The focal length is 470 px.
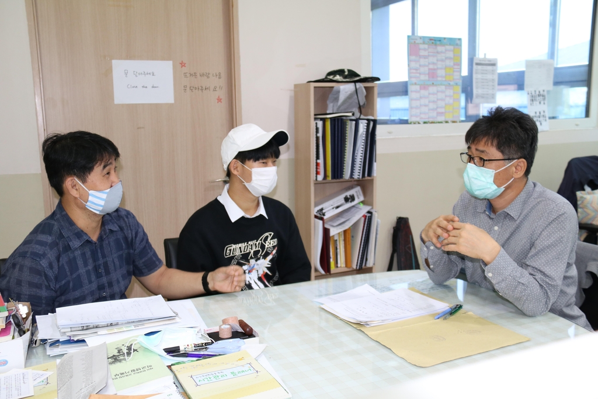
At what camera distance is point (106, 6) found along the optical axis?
261 cm

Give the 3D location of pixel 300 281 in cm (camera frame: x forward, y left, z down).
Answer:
(203, -1, 35)

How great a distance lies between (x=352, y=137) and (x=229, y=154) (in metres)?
1.11

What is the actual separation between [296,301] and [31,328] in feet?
2.47

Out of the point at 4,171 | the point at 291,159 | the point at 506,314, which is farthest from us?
the point at 291,159

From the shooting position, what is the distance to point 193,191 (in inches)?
115

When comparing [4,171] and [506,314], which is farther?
[4,171]

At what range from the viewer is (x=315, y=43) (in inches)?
123

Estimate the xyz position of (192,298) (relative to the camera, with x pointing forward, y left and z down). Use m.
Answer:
(1.63, 0.37, 0.34)

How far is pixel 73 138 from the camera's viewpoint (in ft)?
5.24

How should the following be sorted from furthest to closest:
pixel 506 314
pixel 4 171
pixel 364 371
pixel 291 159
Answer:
pixel 291 159, pixel 4 171, pixel 506 314, pixel 364 371

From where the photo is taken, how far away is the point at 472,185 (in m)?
1.74

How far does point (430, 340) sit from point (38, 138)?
227 cm

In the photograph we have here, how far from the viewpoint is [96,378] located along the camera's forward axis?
0.98m

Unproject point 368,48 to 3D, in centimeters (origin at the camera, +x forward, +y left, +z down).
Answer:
(329, -48, -105)

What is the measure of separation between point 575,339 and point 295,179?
9.16 feet

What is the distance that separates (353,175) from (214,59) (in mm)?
1115

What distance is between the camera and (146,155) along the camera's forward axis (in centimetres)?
279

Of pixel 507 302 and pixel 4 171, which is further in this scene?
pixel 4 171

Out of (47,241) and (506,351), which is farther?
(47,241)

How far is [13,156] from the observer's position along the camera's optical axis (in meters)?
2.49

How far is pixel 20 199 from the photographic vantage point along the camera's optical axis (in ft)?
8.28

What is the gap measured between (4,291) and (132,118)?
1519 millimetres
